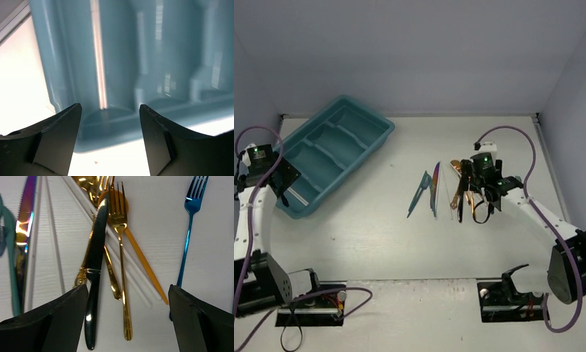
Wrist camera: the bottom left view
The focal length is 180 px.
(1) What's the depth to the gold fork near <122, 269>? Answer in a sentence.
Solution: The gold fork near <122, 269> has a depth from the camera of 251 millimetres.
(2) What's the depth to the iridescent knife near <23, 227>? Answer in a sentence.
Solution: The iridescent knife near <23, 227> has a depth from the camera of 251 millimetres.
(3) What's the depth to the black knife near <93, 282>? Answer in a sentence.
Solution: The black knife near <93, 282> has a depth from the camera of 249 millimetres.
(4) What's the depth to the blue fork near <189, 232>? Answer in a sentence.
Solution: The blue fork near <189, 232> has a depth from the camera of 251 millimetres.
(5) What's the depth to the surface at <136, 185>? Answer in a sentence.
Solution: The surface at <136, 185> has a depth from the camera of 251 millimetres.
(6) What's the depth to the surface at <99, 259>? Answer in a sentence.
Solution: The surface at <99, 259> has a depth from the camera of 248 millimetres.
